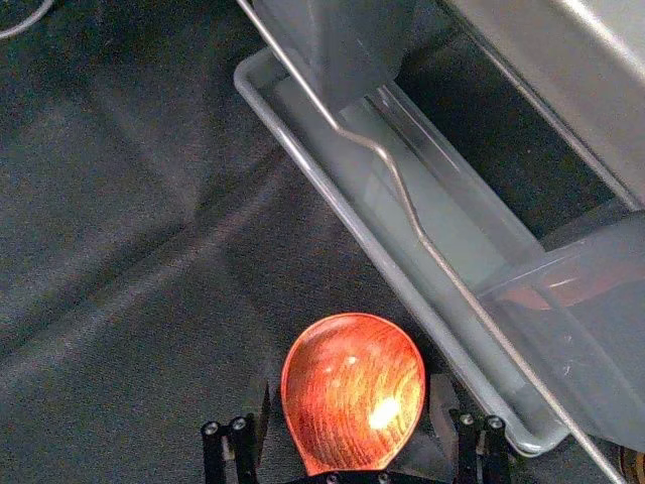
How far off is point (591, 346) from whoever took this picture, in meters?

Looks like 0.098 m.

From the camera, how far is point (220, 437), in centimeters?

Around 12.4 cm.

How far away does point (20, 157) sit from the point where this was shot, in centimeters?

Approximately 22.1 cm.

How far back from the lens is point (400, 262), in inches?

Around 7.6 in.

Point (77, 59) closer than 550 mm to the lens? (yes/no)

yes

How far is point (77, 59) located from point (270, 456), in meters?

Looks like 0.247 m.

